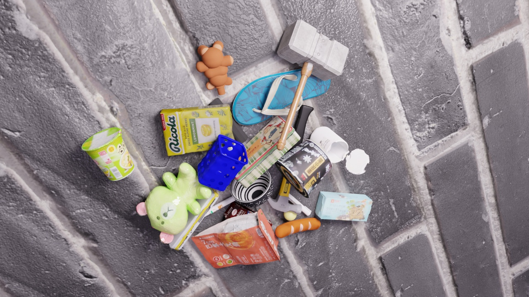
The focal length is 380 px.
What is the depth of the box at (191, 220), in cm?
107.0
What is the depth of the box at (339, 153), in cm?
108.0
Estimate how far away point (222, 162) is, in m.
0.941
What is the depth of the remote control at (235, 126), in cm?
103.0
